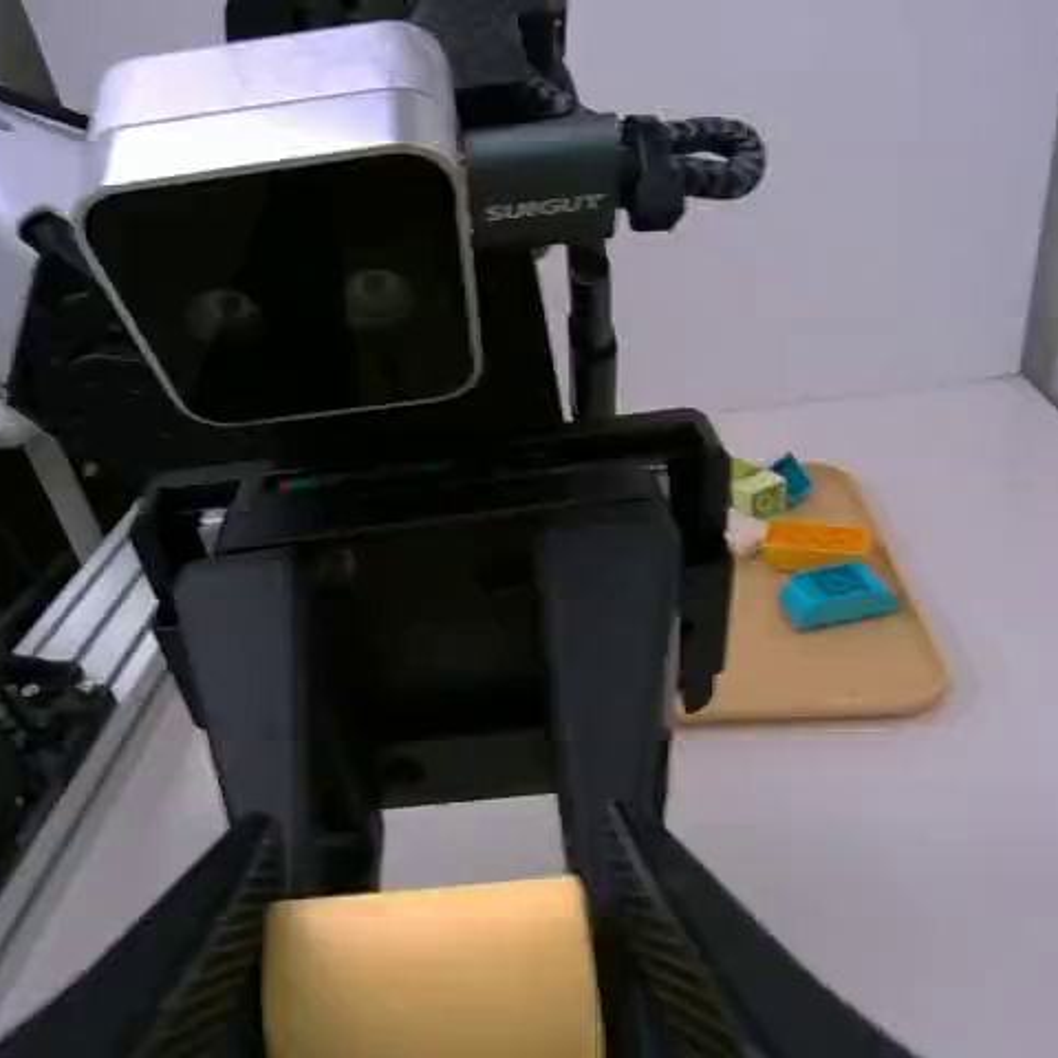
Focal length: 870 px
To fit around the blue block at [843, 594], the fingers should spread 4cm.
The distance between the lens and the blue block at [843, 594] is 53cm.
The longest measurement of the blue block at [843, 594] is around 6cm.
